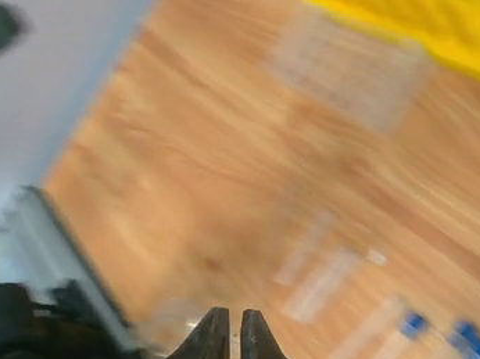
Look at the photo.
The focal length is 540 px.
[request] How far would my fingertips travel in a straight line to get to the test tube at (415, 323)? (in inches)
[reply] Roughly 11.2 inches
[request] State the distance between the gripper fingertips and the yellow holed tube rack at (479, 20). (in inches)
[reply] Roughly 14.6 inches
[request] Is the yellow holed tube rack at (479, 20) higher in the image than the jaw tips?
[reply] Yes
